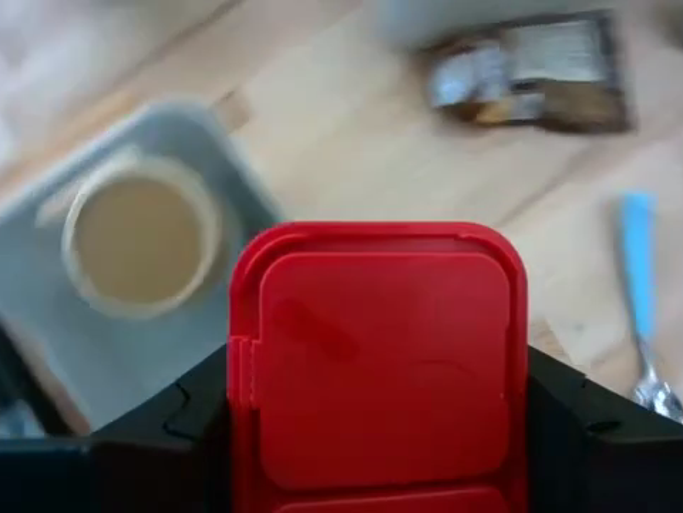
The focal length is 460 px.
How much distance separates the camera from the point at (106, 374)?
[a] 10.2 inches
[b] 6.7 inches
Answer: a
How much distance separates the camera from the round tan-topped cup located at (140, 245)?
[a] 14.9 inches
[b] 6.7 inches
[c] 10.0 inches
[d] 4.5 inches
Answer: b
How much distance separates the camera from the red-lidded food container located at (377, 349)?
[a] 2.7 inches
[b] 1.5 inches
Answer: a
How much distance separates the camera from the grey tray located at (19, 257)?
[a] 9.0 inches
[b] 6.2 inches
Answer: a
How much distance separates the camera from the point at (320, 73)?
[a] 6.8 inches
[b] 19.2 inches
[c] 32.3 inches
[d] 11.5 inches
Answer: d
